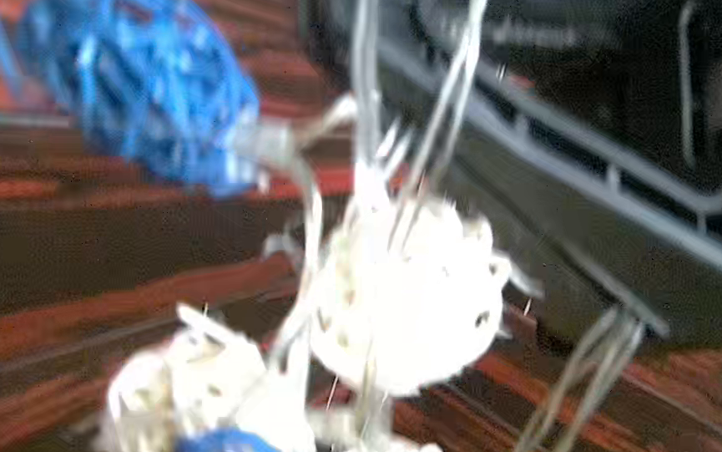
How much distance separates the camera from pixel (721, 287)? roughly 78 mm
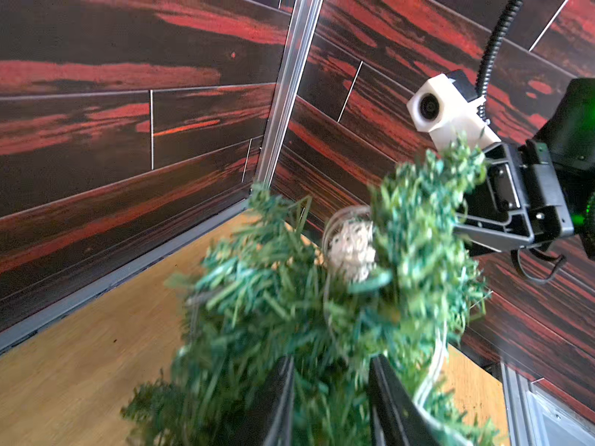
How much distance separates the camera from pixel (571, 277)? roughly 396 mm
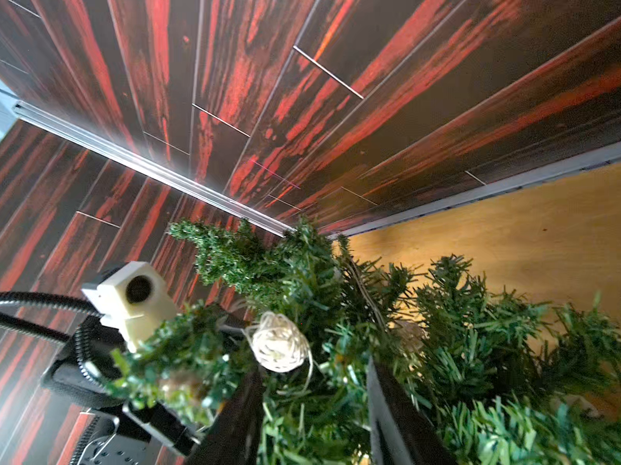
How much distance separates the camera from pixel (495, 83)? roughly 301 mm
